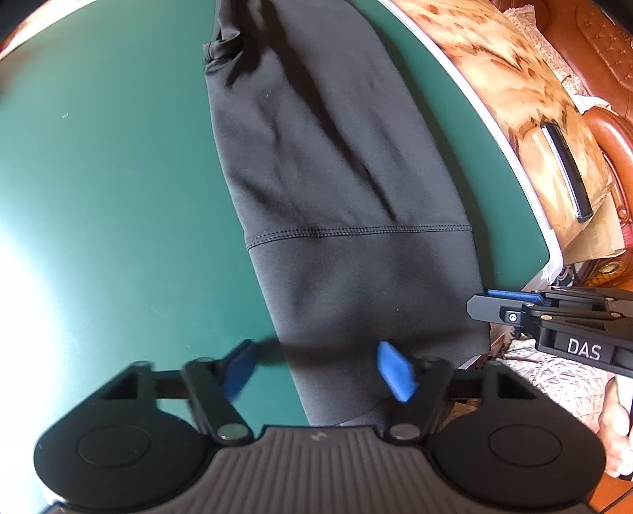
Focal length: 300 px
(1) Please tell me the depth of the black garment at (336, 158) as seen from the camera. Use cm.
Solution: 17.8 centimetres.
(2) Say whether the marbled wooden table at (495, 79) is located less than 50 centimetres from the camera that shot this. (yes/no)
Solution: Yes.
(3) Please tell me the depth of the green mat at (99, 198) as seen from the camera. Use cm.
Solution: 14.6 centimetres.
